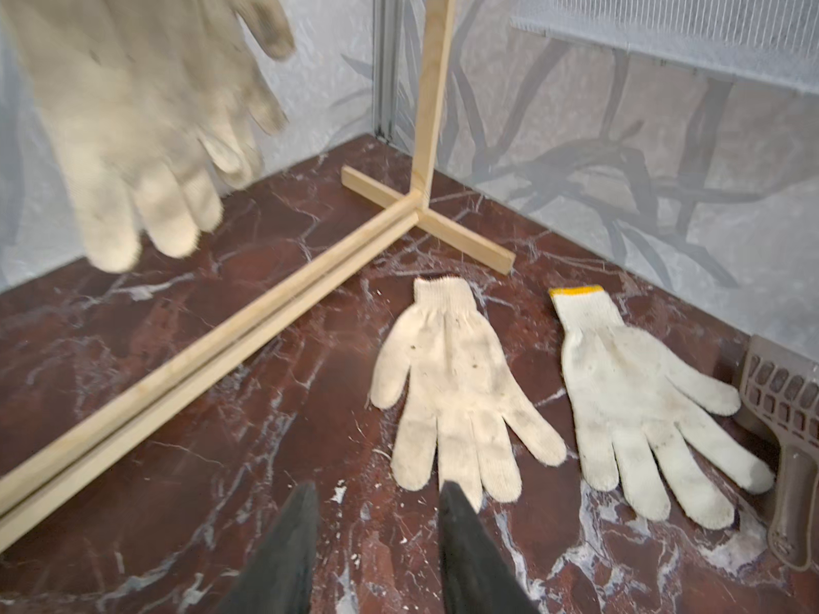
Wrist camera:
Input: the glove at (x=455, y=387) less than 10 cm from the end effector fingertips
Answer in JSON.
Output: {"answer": false}
